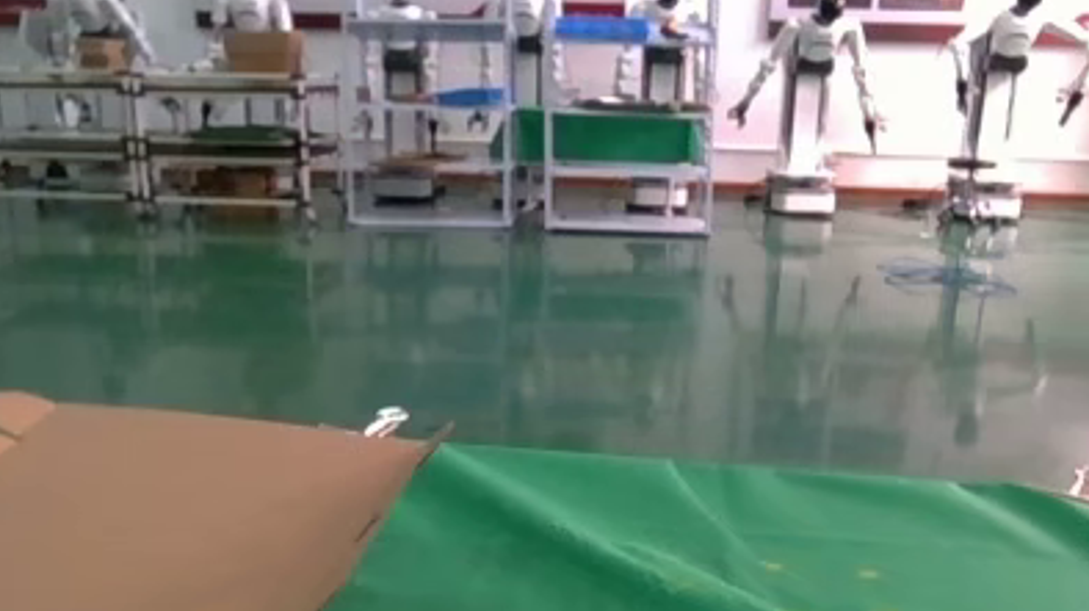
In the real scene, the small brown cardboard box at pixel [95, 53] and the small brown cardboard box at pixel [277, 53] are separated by ninety-seven centimetres, point to point.
